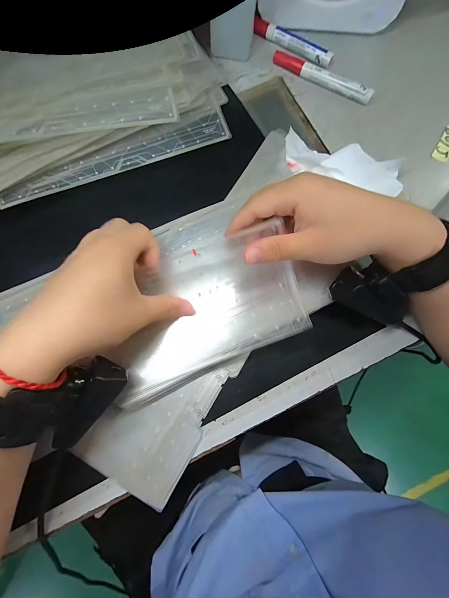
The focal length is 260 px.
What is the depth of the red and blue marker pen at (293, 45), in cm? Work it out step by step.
Edges: (254, 23), (331, 62)
True size across the view ≈ 11.7 cm
Apparent size = sqrt((331 - 254)^2 + (62 - 23)^2) = 86 px
Distance = focal length * true size / apparent size = 260 * 11.7 / 86 = 35.4 cm
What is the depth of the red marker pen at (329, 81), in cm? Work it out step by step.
Edges: (273, 56), (371, 98)
True size across the view ≈ 14.0 cm
Apparent size = sqrt((371 - 273)^2 + (98 - 56)^2) = 107 px
Distance = focal length * true size / apparent size = 260 * 14.0 / 107 = 34.0 cm
